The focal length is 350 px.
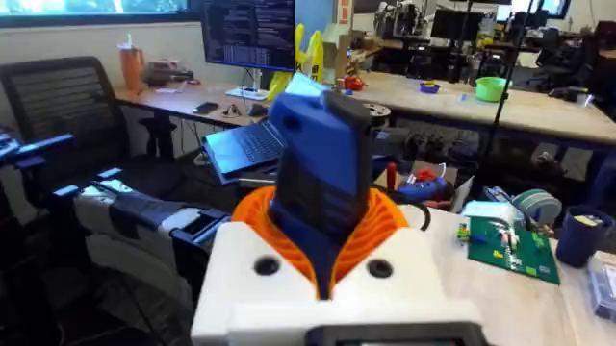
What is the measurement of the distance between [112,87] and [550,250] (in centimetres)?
212.2

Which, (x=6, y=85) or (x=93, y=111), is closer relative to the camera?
(x=6, y=85)

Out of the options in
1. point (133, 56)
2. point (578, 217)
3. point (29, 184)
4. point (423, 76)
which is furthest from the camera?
point (423, 76)

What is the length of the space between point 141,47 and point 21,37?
69.3 cm

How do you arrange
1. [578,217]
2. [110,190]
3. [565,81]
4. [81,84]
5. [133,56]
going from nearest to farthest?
[110,190], [578,217], [81,84], [133,56], [565,81]

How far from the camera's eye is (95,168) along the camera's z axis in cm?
189.7

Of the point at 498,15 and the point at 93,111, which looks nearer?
the point at 93,111

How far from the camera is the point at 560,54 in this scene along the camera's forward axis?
6.415 metres

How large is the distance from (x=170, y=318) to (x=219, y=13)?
5.241 ft

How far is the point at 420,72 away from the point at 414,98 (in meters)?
0.662

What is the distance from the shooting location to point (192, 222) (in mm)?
415

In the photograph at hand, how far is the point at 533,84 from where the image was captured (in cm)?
602.7

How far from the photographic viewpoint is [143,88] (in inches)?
83.44

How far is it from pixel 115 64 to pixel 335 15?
1.790m

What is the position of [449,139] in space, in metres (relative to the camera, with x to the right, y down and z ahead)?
(1.258, -0.258, 3.241)

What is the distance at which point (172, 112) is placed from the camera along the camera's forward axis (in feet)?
5.878

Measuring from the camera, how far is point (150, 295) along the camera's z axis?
167.8 cm

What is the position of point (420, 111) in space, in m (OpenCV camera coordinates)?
(0.633, -0.328, 2.067)

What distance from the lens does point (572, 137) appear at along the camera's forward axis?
6.015 feet

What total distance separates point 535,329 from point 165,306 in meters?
1.544

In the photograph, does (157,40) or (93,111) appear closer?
(93,111)

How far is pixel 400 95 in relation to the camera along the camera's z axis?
2.297 m

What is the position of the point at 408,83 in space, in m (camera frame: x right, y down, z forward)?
(0.727, -0.641, 2.661)
